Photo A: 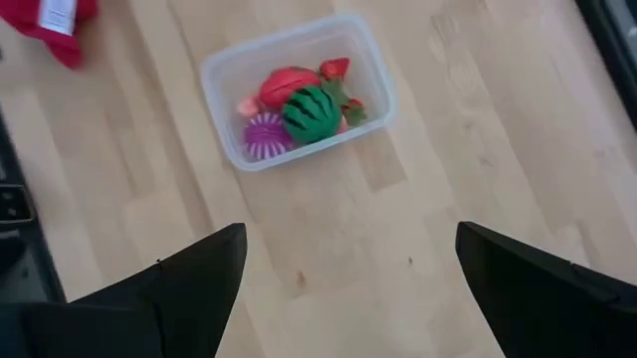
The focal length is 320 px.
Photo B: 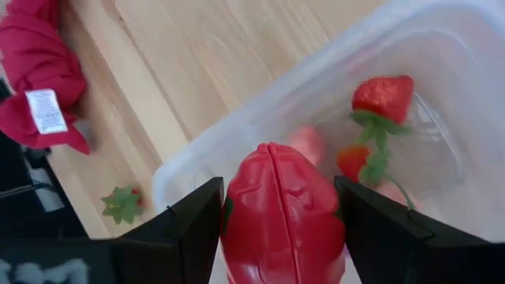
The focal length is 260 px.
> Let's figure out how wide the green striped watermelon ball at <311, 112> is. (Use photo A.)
Something like 2 in.
